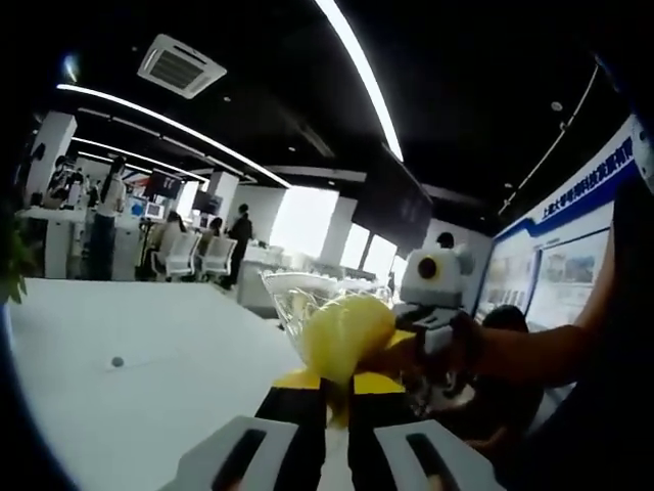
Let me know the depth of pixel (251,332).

Maybe 75.5 cm.

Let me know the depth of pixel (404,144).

Maybe 248.6 cm.

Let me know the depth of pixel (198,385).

Maybe 37.5 cm.

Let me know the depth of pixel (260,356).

Maybe 62.0 cm.

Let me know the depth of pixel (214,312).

Maybe 77.8 cm.

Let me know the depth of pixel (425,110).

Maybe 172.9 cm.

